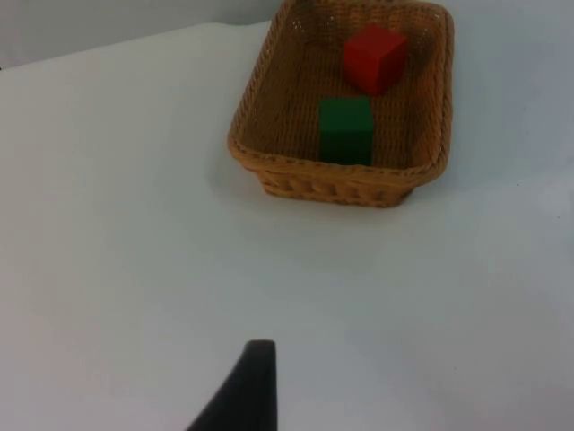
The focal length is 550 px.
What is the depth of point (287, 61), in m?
0.614
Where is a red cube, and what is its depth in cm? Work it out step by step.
Position in the image: (375, 53)
Edges: (363, 90), (384, 29)
Size in pixels = √((384 - 363)² + (90 - 29)²) = 65 px
Real size ≈ 6.8 cm
Distance = focal length · real size / size in pixels = 550 · 6.8 / 65 = 57.5 cm
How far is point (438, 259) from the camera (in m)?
0.481
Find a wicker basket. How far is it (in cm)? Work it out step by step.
Position in the image: (273, 134)
Edges: (245, 91), (451, 109)
Size in pixels = √((451 - 245)² + (109 - 91)²) = 207 px
Real size ≈ 19.4 cm
Distance = focal length · real size / size in pixels = 550 · 19.4 / 207 = 51.5 cm
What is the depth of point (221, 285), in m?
0.468
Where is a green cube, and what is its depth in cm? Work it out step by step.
Position in the image: (345, 117)
Edges: (319, 131), (372, 131)
Size in pixels = 372 - 319 = 53 px
Real size ≈ 4.8 cm
Distance = focal length · real size / size in pixels = 550 · 4.8 / 53 = 49.8 cm
